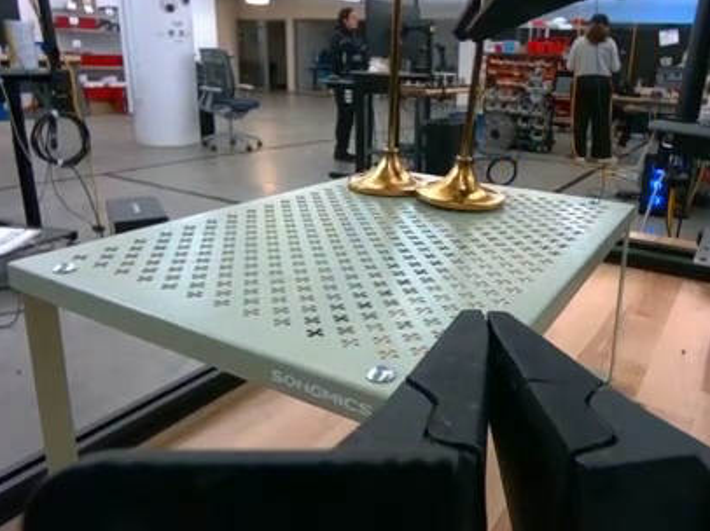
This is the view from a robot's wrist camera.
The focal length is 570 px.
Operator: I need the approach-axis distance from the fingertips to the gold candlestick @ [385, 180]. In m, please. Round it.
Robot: 0.42 m
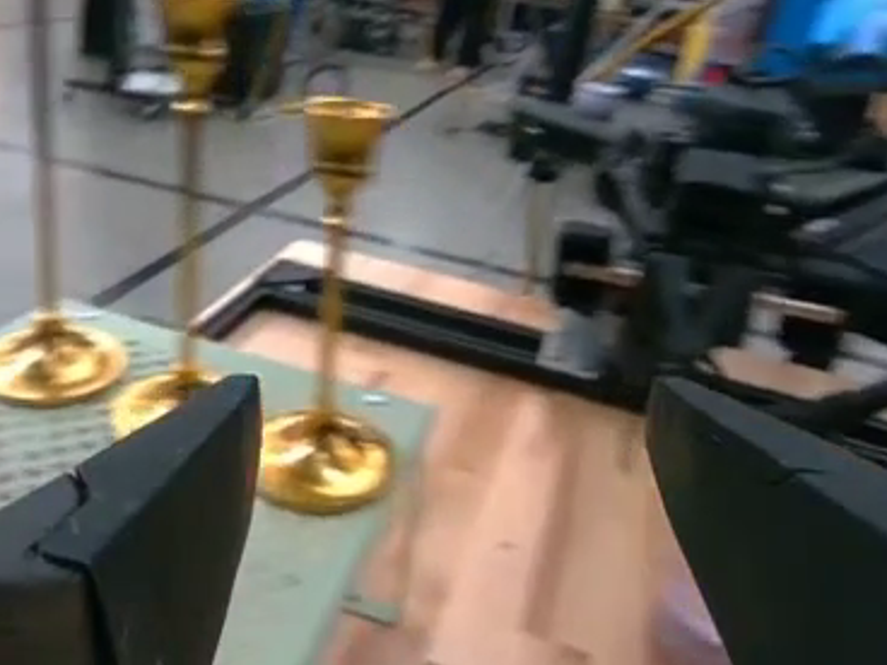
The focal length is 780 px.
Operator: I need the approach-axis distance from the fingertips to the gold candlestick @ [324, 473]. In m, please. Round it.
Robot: 0.18 m
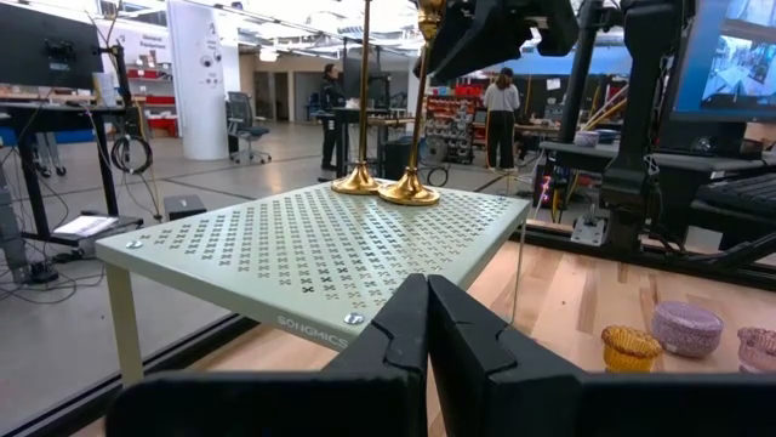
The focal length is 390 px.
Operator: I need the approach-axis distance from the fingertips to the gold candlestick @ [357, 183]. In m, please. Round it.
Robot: 0.42 m
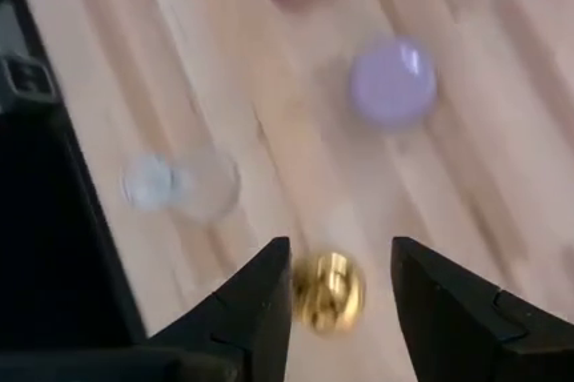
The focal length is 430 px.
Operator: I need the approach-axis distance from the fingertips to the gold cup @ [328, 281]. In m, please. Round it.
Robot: 0.21 m
